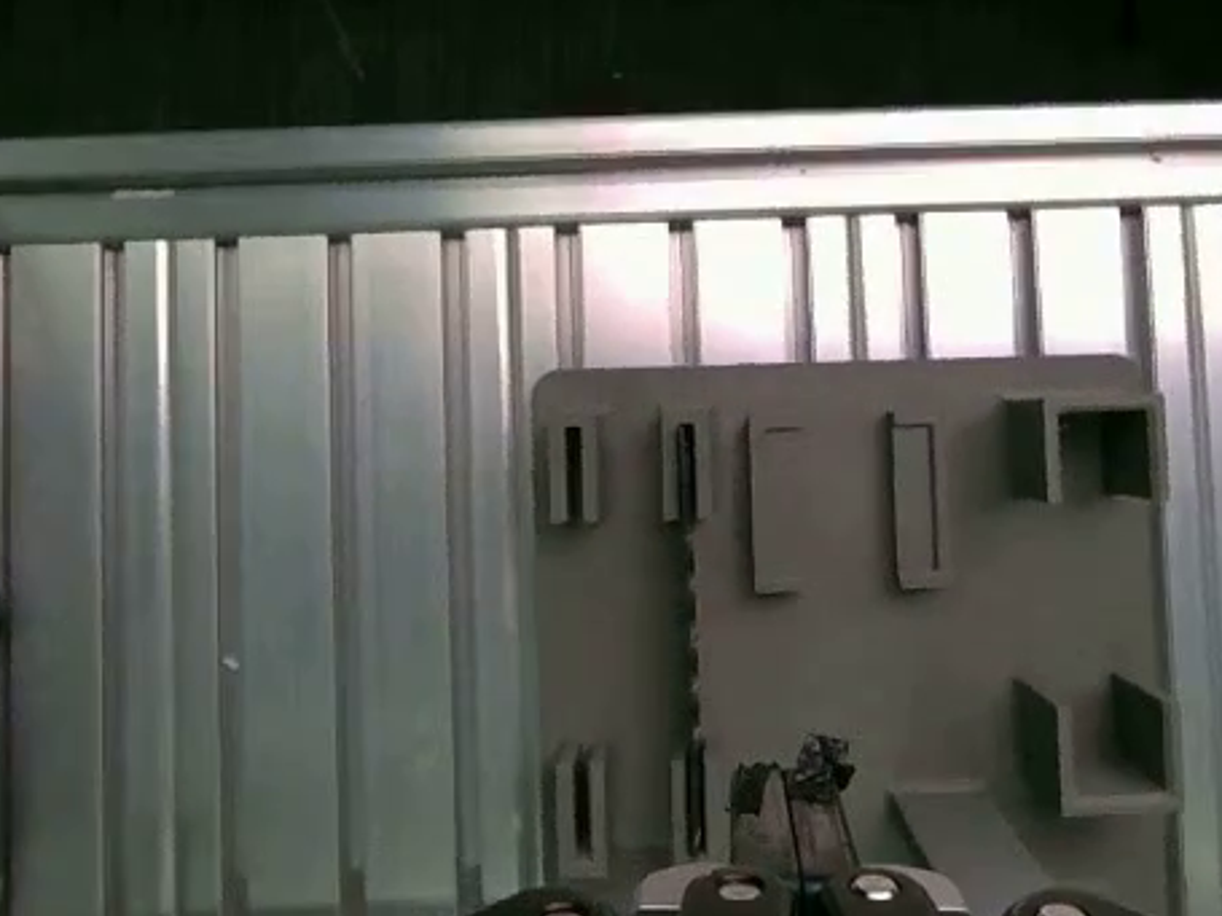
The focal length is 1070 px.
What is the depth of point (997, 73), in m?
1.208
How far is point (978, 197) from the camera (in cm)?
37.4
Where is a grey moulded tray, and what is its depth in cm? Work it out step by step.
Position in the image: (893, 557)
Opposite edges: (537, 650), (1162, 634)
Span in the image = √((1162 − 537)² + (650 − 634)²) = 625 px
Actual span ≈ 21.2 cm
Distance from the camera = focal length × actual span ÷ span in the image = 1070 × 21.2 ÷ 625 = 36.3 cm
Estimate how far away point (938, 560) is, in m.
0.349
